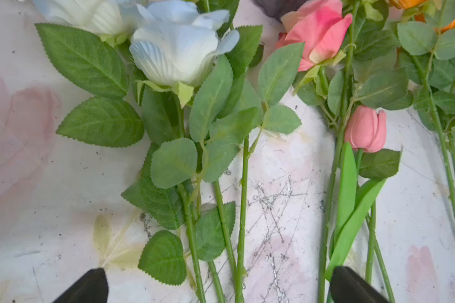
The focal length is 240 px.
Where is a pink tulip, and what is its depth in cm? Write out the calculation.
Location: (367, 125)
Endpoints: (362, 148), (372, 109)
Size in the image = √((372 − 362)² + (148 − 109)²) = 40 px
Real size ≈ 3.7 cm
Depth = focal length × real size / size in the image = 240 × 3.7 / 40 = 22.2 cm
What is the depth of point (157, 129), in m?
0.184
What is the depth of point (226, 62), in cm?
16.3
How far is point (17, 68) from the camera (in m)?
0.176
